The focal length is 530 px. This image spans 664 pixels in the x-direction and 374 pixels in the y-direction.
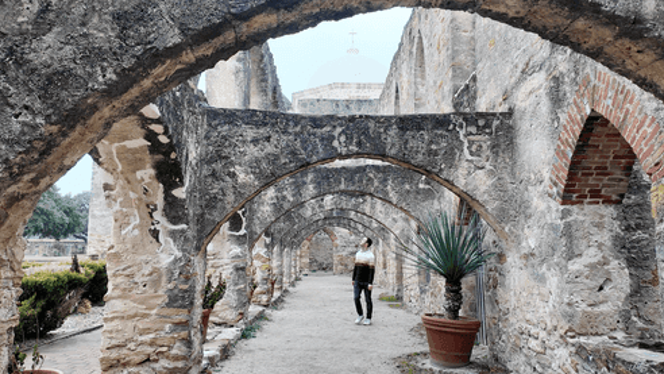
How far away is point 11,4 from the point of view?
1813 mm

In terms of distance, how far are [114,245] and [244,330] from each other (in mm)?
4006

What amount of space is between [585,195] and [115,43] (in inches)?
161

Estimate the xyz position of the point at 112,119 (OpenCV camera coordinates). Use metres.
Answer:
(-0.85, -0.26, 2.06)

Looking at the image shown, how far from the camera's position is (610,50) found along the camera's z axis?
2.05m

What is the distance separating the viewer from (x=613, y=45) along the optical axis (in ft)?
6.61

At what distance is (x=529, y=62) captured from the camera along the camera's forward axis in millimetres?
5413

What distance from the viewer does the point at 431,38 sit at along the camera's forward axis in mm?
9381

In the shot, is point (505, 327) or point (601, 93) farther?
point (505, 327)

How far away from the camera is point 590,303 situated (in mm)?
4547

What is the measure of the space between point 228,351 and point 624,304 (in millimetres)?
4639

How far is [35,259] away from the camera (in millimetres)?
18165

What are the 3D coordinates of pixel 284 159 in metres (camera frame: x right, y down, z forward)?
(-0.51, -0.29, 5.66)

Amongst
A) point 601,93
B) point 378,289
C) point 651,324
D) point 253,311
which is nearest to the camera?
point 601,93

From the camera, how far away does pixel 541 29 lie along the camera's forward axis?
210 cm

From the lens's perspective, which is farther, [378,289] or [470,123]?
[378,289]

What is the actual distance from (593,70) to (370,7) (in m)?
2.69

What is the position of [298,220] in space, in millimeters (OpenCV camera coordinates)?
(-832, 844, 13386)

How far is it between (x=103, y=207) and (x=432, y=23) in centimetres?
1276

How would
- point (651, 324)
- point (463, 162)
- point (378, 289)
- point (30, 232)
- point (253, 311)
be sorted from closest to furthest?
1. point (651, 324)
2. point (463, 162)
3. point (253, 311)
4. point (378, 289)
5. point (30, 232)

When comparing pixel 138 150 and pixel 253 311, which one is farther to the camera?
pixel 253 311

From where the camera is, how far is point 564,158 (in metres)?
4.57

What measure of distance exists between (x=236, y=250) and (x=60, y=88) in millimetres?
7219
